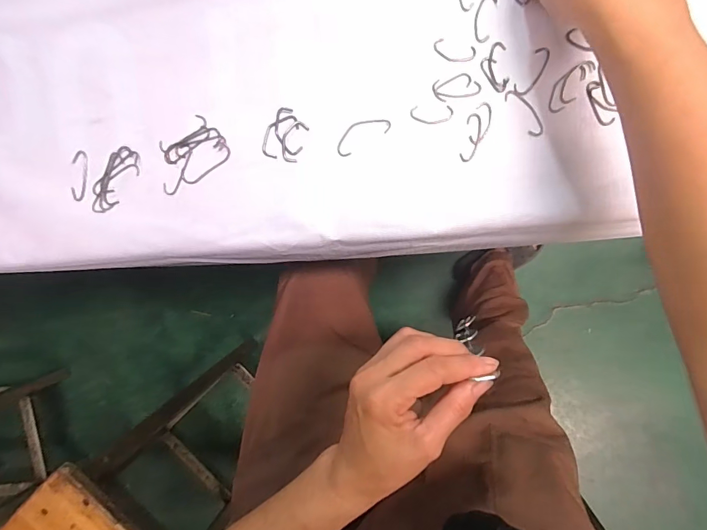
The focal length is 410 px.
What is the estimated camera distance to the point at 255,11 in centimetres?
32.2

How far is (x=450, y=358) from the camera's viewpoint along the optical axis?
0.254 meters

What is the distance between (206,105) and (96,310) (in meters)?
1.078

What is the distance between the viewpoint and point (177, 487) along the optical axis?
1.299 m

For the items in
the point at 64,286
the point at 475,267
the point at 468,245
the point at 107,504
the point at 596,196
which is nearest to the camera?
the point at 596,196

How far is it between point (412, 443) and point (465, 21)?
0.302m

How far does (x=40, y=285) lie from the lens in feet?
3.785

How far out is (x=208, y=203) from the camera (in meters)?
0.337

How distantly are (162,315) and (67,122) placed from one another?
920mm

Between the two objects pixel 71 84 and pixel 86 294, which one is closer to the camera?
pixel 71 84

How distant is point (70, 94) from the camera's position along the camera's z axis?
342 mm

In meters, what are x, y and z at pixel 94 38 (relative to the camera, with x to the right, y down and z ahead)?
(-0.206, -0.182, 0.335)

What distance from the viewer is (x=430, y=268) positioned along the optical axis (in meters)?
1.060

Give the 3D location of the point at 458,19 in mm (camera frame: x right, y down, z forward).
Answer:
(80, -184, 301)

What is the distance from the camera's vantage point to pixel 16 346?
3.986 ft

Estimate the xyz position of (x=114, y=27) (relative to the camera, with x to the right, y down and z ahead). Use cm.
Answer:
(-18.9, -18.9, 33.2)

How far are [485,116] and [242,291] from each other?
0.948m

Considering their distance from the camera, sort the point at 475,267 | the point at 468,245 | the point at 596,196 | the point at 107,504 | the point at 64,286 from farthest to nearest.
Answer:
the point at 64,286 → the point at 475,267 → the point at 107,504 → the point at 468,245 → the point at 596,196

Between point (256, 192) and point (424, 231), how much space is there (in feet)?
0.453

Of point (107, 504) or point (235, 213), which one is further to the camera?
point (107, 504)

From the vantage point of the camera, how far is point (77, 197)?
1.143ft

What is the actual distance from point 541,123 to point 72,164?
1.236ft
